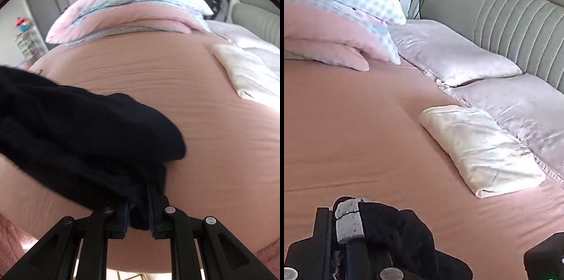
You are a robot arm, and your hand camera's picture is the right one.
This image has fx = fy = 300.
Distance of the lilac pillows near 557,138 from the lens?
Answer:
74.6 centimetres
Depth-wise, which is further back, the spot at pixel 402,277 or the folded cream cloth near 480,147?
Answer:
the folded cream cloth near 480,147
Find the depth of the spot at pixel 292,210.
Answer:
36.5 centimetres
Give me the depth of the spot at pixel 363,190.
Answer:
44.8 centimetres
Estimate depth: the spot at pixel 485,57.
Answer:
111.6 centimetres
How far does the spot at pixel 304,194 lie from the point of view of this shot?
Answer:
39.8 centimetres
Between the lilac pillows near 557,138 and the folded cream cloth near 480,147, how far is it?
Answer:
28.7 centimetres
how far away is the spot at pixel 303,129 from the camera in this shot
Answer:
52.5 centimetres
